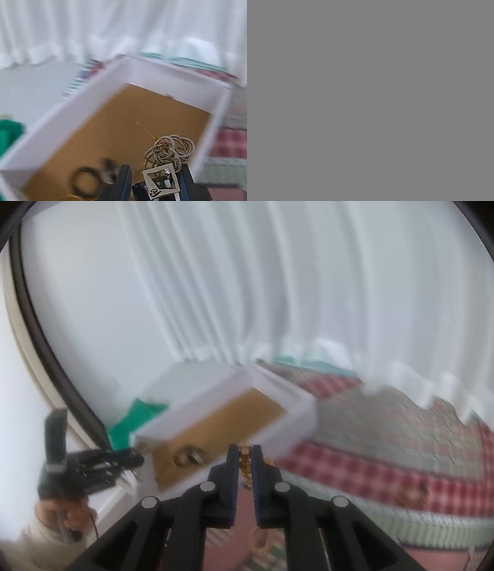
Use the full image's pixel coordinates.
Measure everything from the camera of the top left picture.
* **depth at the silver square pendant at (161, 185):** 10.3 centimeters
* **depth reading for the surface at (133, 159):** 37.4 centimeters
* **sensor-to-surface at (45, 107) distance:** 55.3 centimeters
